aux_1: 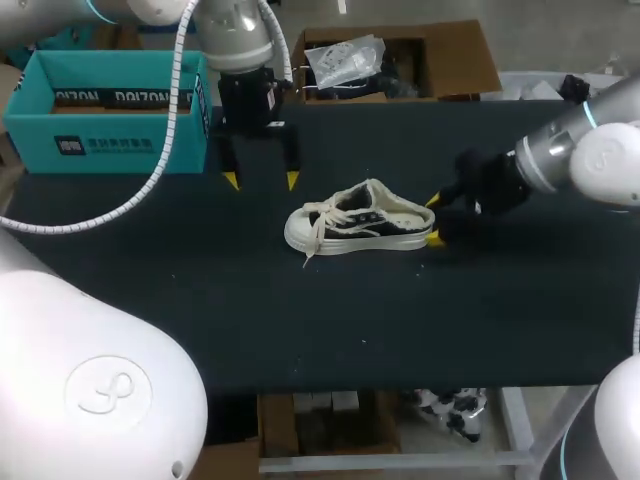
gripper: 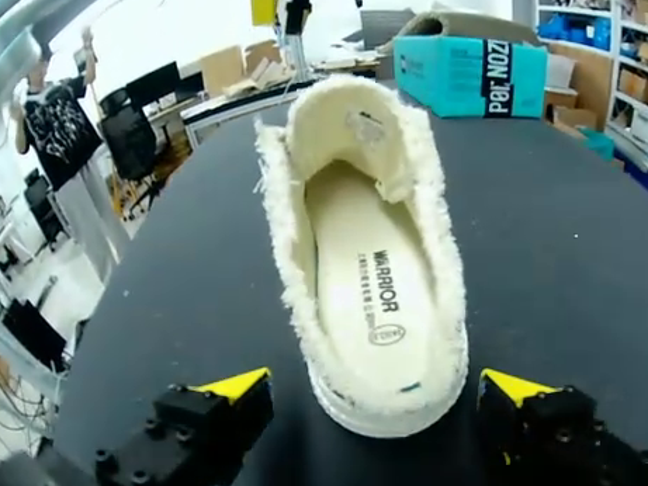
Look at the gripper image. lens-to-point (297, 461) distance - 4.4 inches
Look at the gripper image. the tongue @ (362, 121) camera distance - 4.9 inches
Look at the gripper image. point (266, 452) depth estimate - 4.6 inches
